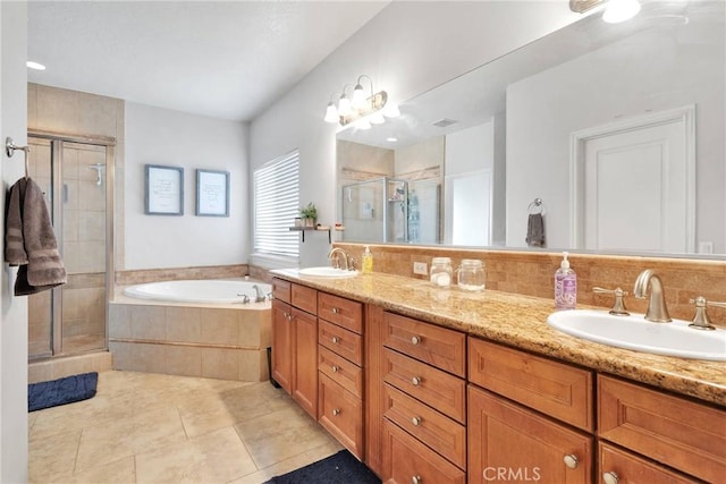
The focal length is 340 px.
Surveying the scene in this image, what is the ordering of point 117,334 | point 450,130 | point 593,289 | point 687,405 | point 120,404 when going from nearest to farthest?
1. point 687,405
2. point 593,289
3. point 450,130
4. point 120,404
5. point 117,334

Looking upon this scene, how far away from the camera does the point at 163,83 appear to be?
322cm

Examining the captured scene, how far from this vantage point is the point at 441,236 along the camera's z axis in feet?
6.29

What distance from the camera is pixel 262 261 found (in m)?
4.08

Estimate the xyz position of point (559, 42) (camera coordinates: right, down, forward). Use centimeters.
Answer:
(78, -79, 136)

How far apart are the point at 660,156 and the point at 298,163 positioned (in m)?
2.77

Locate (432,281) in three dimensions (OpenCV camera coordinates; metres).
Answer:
(0.37, 0.21, 1.79)

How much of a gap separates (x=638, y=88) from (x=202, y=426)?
2609 mm

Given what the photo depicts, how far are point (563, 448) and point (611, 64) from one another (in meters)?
1.25

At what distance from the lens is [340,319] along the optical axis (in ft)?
5.37

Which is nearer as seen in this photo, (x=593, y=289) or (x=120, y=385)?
(x=593, y=289)

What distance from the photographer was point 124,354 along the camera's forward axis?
287 centimetres

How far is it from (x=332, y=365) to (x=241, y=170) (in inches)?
133

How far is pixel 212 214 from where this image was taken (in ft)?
13.7

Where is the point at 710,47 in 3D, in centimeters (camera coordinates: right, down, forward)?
(103, -58, 101)

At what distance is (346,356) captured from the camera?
5.24 ft

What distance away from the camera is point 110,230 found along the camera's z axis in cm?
300

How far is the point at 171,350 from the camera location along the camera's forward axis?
9.13 feet

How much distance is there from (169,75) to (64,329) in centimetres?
238

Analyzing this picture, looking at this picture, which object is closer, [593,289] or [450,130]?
[593,289]

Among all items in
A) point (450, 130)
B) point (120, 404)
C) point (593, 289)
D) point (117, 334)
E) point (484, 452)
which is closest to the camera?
point (484, 452)

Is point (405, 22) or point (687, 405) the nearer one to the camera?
point (687, 405)

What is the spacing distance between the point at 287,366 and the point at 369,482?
864mm
